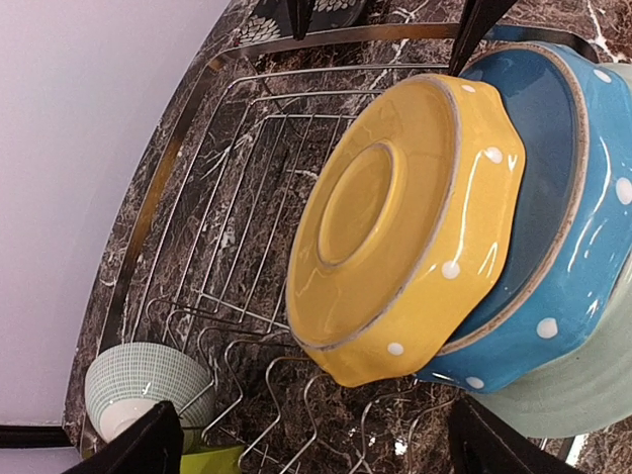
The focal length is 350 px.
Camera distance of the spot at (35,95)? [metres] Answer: Roughly 0.343 m.
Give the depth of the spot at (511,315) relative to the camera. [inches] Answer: Roughly 4.0 in.
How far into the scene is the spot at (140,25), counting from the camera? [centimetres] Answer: Roughly 44.4 cm.
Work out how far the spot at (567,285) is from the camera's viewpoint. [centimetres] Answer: Roughly 8.7 cm.
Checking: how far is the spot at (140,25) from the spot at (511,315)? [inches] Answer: Roughly 24.2 in.
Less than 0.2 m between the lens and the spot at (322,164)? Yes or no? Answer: No.
